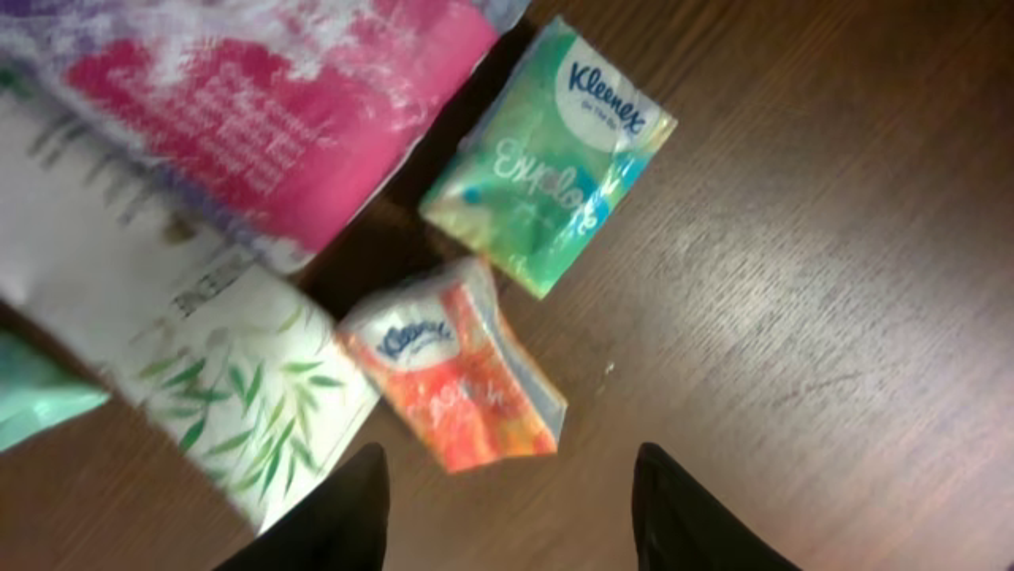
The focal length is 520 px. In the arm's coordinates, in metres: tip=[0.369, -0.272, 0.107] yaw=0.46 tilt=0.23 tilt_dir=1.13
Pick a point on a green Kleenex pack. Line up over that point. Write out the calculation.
Green Kleenex pack: pixel (547, 159)
Going straight down, the gripper lands at: (462, 328)
Error right in the image ≈ 0.027 m
Error up in the image ≈ 0.052 m
Image right, in the arm's axes = (cos(yaw), sin(yaw)) = (cos(0.46), sin(0.46)) = (0.896, 0.444)
Image up, in the arm's axes = (-sin(yaw), cos(yaw)) = (-0.444, 0.896)
Move = error right × image right + error up × image up = 0.027 × (0.896, 0.444) + 0.052 × (-0.444, 0.896) = (0.001, 0.059) m
Target = tip + move = (0.369, -0.272) + (0.001, 0.059) = (0.370, -0.213) m
Length of the move = √(0.001² + 0.059²) = 0.059 m
Lined up to begin with (within 0.02 m)? 0.059 ≥ 0.02, so no
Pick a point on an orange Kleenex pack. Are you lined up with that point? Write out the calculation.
Orange Kleenex pack: pixel (455, 384)
Going straight down, the gripper lands at: (462, 328)
Error right in the image ≈ -0.003 m
Error up in the image ≈ -0.023 m
Image right, in the arm's axes = (cos(yaw), sin(yaw)) = (cos(0.46), sin(0.46)) = (0.896, 0.444)
Image up, in the arm's axes = (-sin(yaw), cos(yaw)) = (-0.444, 0.896)
Move = error right × image right + error up × image up = -0.003 × (0.896, 0.444) + (-0.023) × (-0.444, 0.896) = (0.008, -0.022) m
Target = tip + move = (0.369, -0.272) + (0.008, -0.022) = (0.377, -0.294) m
Length of the move = √(0.008² + (-0.022)²) = 0.023 m
Lined up (within 0.02 m)? 0.023 ≥ 0.02, so no
